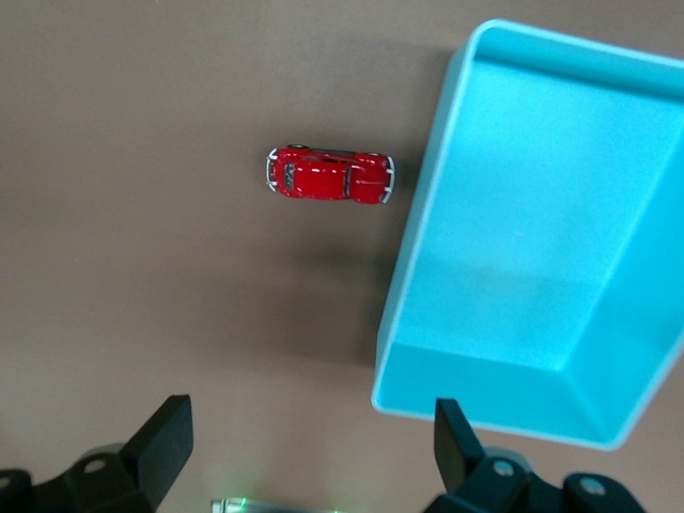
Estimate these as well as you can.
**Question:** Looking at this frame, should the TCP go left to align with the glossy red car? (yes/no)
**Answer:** yes

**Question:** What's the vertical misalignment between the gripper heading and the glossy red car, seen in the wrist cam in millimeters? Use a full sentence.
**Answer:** Seen from the wrist camera, the glossy red car sits off the gripper axis vertically, at 111 mm up.

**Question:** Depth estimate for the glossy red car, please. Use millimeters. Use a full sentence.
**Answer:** The distance between the lens and the glossy red car is 351 mm.

